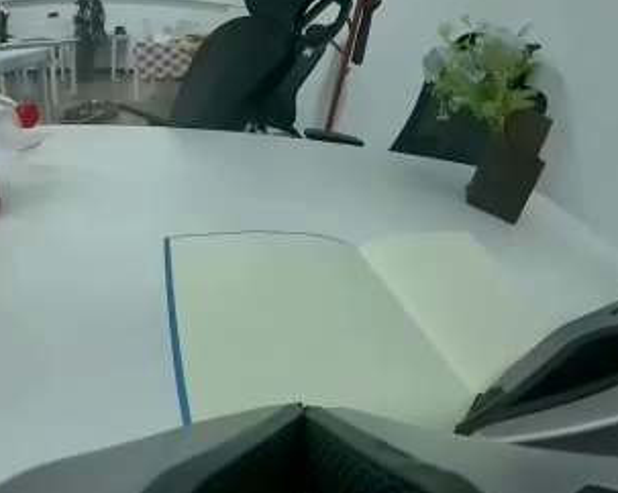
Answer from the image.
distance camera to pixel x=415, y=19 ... 131.2 cm
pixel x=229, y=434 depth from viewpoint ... 7.6 cm
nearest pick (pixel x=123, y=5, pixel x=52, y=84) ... pixel x=52, y=84
